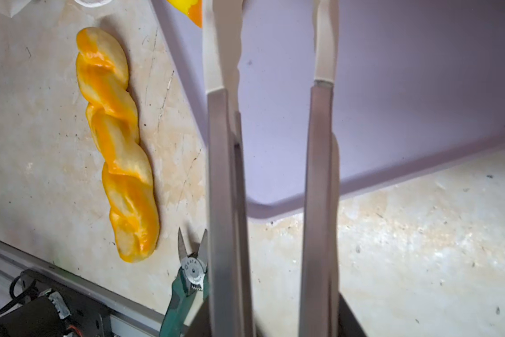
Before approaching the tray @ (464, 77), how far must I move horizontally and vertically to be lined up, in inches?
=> Jog 3.9 inches right and 1.9 inches up.
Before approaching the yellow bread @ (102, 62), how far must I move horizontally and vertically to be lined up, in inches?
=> Jog 5.6 inches left and 1.2 inches up.
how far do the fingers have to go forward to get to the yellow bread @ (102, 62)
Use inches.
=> I'd say 7.9 inches.
